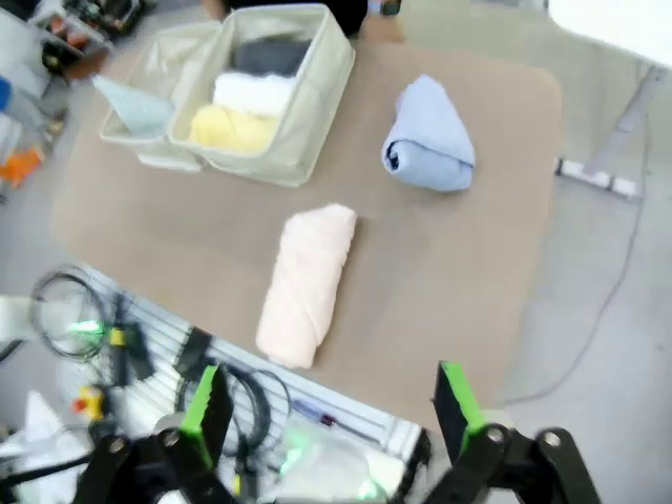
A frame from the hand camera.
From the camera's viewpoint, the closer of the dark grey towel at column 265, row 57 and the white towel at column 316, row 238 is the white towel.
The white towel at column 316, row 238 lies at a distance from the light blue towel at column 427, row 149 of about nineteen centimetres.
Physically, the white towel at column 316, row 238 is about twenty-three centimetres in length.
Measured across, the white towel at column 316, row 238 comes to nine centimetres.
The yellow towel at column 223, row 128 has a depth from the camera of sixty centimetres.
